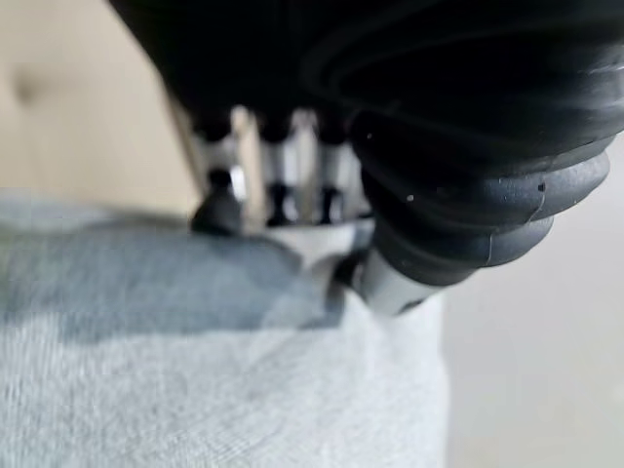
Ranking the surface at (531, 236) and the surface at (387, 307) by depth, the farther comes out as the surface at (387, 307).
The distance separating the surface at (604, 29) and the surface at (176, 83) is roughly 88 mm.
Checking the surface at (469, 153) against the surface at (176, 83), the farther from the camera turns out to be the surface at (176, 83).
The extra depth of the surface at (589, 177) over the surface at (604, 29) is 22 mm.
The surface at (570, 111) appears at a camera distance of 45 mm.
